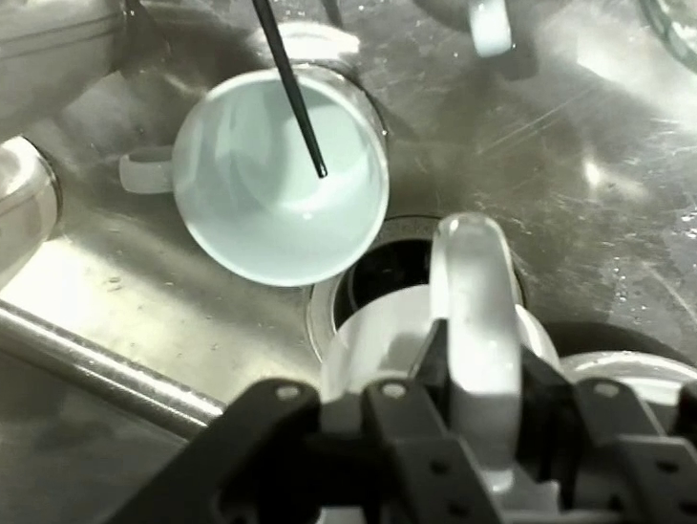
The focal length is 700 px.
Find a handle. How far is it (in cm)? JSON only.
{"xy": [480, 323], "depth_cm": 14.6}
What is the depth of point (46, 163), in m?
0.361
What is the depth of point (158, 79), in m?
0.339
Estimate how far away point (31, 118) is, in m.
0.242
